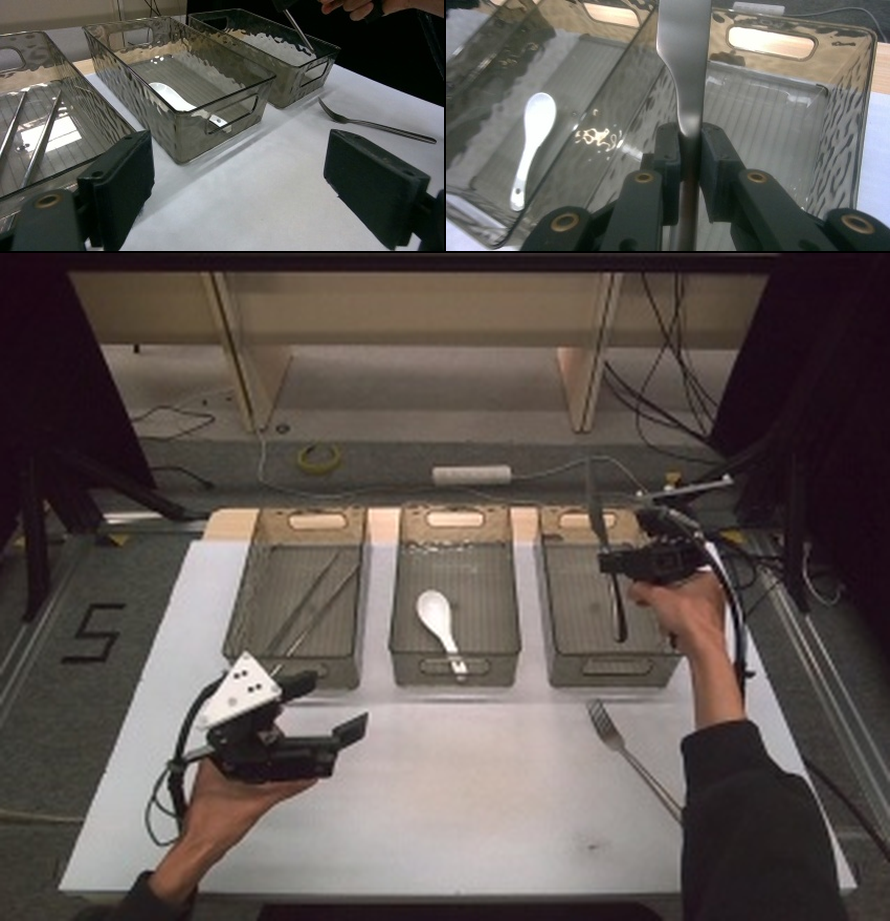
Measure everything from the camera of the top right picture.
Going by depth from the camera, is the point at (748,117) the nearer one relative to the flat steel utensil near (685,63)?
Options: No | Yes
No

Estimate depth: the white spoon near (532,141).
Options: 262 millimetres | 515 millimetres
262 millimetres

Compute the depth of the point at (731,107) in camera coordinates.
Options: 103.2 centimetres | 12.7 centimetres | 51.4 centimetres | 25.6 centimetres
25.6 centimetres

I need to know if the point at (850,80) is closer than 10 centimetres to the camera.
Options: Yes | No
No

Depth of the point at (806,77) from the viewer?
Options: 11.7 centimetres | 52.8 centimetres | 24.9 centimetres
24.9 centimetres

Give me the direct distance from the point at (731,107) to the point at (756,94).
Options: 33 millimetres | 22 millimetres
33 millimetres

